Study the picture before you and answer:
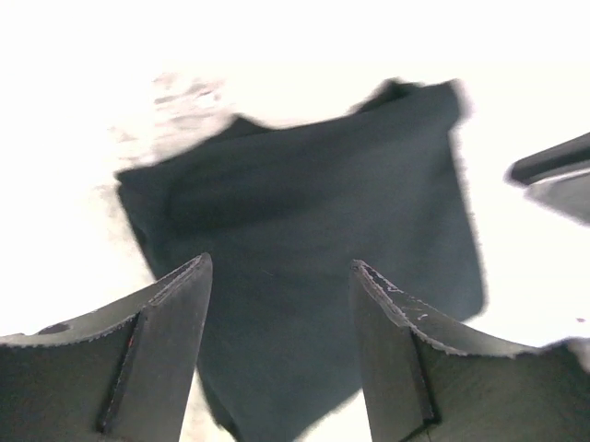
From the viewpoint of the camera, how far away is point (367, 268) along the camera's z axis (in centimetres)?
13.1

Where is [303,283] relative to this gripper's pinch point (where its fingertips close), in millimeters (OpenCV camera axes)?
(13, 25, 112)

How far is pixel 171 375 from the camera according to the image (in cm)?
10.3

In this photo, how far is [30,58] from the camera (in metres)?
0.158

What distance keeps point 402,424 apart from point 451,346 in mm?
25

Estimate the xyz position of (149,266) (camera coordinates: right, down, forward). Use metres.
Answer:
(-0.082, 0.025, 0.206)

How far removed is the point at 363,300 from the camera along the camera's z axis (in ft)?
0.391

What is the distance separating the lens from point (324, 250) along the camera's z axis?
0.261 metres

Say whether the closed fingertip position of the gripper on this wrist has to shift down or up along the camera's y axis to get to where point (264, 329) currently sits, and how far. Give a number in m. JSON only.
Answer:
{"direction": "down", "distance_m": 0.057}

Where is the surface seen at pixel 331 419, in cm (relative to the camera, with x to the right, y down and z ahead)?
(3.5, 18.1, 33.1)

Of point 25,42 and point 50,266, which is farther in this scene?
point 50,266

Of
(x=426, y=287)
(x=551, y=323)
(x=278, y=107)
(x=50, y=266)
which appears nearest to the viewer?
(x=50, y=266)

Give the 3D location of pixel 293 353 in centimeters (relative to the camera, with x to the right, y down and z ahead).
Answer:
(0.0, 9.8, 27.1)

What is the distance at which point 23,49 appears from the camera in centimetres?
15.6

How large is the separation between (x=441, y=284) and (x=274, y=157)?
0.652 feet

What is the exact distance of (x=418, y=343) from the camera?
0.226ft

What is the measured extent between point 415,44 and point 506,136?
0.165 meters

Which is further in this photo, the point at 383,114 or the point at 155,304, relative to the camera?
the point at 383,114

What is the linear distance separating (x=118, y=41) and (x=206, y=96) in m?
0.049

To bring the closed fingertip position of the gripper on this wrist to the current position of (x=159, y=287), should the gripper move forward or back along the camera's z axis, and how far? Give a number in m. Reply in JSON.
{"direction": "back", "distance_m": 0.043}

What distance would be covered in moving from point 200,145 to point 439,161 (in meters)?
0.200

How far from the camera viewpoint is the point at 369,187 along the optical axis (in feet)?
0.874

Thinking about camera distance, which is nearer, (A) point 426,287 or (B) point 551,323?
(A) point 426,287

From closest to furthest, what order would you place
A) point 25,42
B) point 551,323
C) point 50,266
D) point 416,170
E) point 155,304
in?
point 155,304 < point 25,42 < point 50,266 < point 416,170 < point 551,323

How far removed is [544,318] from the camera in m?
0.542

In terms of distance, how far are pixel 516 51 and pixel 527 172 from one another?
21.1cm

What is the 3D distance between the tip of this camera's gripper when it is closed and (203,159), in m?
0.090
